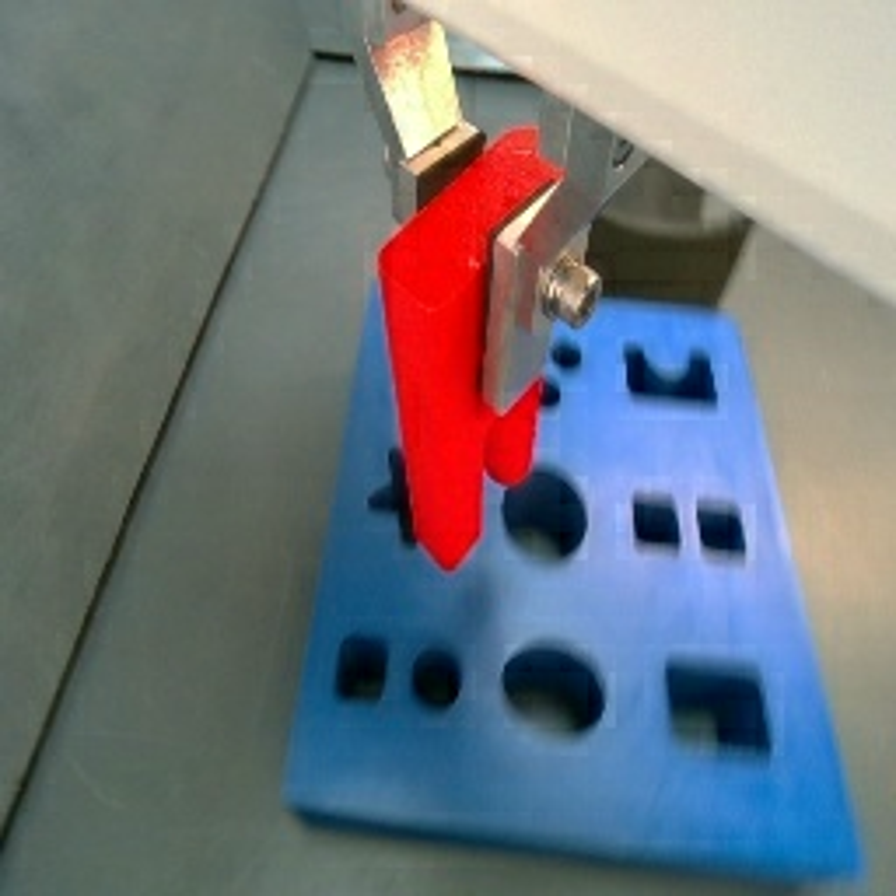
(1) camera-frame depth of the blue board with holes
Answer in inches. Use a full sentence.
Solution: The blue board with holes lies at roughly 9.6 in from the camera.
